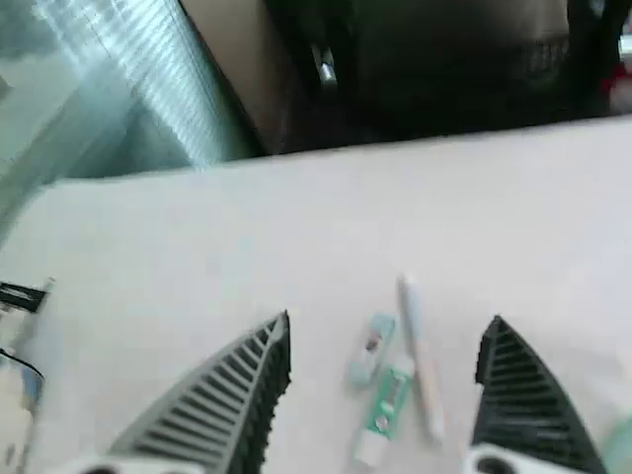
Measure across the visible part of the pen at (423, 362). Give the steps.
True span: about 13.8 cm
Endpoints: (407, 276), (438, 443)
Apparent span = sqrt((438 - 407)^2 + (443 - 276)^2) = 170 px
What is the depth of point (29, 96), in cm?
67.7
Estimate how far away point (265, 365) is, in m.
0.108
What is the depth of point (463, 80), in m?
0.738
